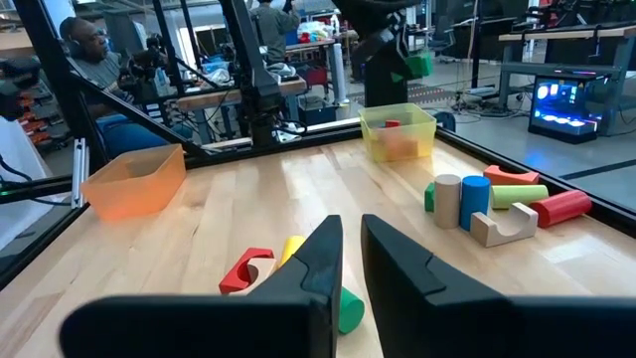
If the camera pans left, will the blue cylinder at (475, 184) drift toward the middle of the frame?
No

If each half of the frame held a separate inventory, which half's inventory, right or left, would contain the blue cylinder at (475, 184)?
Right

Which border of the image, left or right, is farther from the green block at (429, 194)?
Left

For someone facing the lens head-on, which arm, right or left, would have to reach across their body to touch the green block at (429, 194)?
Right

